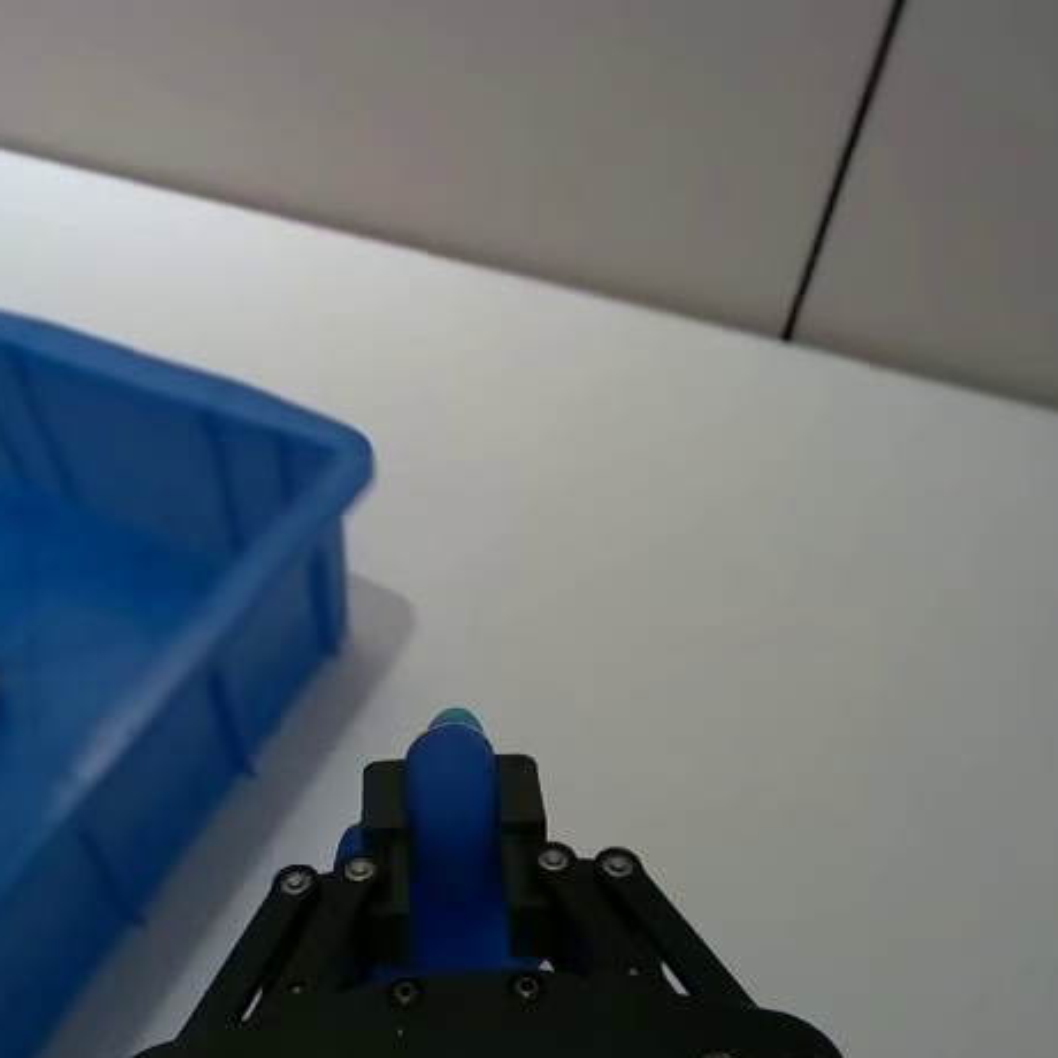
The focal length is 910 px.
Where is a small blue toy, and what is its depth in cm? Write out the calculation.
Pixel: (454, 854)
Edge pixels: (412, 841), (500, 838)
Size in pixels = sqrt((500 - 412)**2 + (841 - 838)**2) = 88 px
Physical size ~ 1.5 cm
Depth = focal length * physical size / size in pixels = 910 * 1.5 / 88 = 15.5 cm
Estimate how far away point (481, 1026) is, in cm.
10.5
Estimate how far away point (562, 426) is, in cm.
36.3
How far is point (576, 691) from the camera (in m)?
0.28
